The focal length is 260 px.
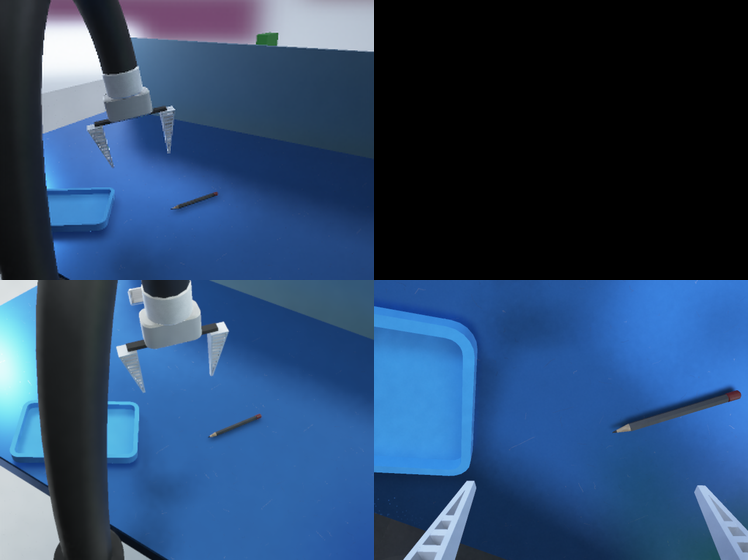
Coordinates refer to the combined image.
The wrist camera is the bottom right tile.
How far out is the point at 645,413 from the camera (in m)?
0.234

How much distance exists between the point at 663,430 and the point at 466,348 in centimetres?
18.5

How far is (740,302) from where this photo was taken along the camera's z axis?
18.9 centimetres

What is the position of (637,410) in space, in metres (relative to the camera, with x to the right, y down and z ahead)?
(0.067, -0.008, 0.231)

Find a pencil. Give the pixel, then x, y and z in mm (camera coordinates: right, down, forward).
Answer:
(681, 412), at (105, -7, 230)

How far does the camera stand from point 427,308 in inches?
6.44

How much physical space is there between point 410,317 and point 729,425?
11.05 inches

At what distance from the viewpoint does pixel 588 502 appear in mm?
295

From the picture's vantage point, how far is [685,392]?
8.95 inches

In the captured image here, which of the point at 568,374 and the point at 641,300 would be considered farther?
the point at 568,374

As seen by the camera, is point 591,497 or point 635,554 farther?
point 635,554

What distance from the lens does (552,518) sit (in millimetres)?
303

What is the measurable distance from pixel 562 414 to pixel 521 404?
0.117 ft

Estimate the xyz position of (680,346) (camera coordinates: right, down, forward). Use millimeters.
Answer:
(91, -56, 202)

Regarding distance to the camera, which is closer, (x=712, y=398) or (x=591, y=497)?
(x=712, y=398)

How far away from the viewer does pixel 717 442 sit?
0.881 ft

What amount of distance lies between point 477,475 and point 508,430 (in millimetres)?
61

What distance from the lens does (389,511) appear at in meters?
0.260
